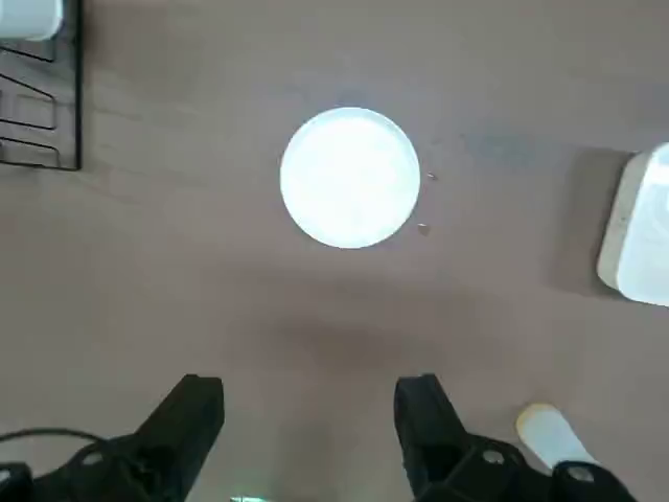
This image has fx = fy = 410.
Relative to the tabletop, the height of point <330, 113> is 2cm.
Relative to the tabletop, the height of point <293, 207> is 2cm.
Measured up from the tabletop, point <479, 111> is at 0cm.
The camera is 57cm above the tabletop.
